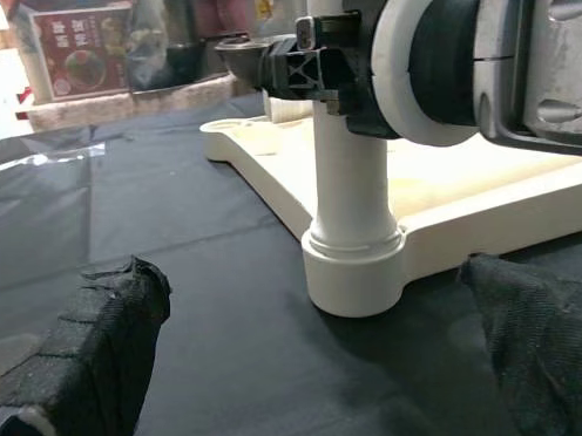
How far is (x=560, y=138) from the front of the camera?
11.3 centimetres

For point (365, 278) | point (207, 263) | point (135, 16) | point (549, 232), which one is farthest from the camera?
point (135, 16)

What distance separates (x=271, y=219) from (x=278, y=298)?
4.36 inches

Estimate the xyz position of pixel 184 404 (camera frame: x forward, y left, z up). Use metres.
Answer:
(0.205, 0.046, -0.082)

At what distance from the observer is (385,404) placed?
0.194 metres

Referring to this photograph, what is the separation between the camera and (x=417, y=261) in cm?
25.4

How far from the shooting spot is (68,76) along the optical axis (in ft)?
3.675

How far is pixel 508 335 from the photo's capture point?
8.4 cm

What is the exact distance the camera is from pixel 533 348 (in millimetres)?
77

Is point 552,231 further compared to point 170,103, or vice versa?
point 170,103

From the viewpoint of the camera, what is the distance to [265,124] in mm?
520

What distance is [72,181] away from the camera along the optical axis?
52.3 cm

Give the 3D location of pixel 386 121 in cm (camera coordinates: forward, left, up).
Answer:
(16.6, -3.3, 3.3)

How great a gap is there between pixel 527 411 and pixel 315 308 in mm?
185

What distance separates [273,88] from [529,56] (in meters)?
0.114

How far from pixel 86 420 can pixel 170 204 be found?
376mm

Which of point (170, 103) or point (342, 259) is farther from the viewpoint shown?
point (170, 103)

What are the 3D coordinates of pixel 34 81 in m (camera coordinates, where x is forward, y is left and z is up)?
(1.108, 0.590, 0.314)

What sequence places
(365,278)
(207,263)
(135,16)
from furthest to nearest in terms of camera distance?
1. (135,16)
2. (207,263)
3. (365,278)

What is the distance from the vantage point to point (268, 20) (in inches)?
39.56

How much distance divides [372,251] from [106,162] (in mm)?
442

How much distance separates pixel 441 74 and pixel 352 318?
14.4 cm

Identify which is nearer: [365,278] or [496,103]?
[496,103]
